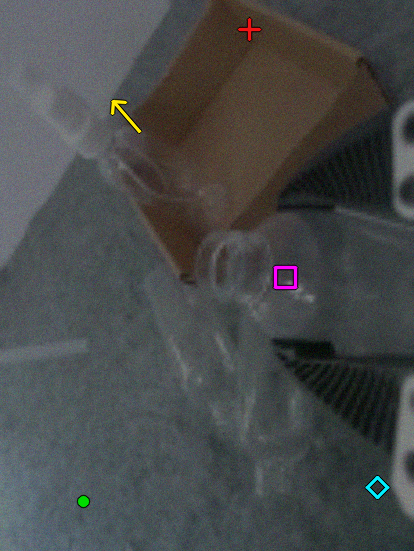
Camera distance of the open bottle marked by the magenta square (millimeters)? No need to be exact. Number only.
107
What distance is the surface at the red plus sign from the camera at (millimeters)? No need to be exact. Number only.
306
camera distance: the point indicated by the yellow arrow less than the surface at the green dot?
no
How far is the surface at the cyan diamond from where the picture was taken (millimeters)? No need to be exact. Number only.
191
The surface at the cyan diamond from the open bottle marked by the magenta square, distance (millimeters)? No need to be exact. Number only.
149
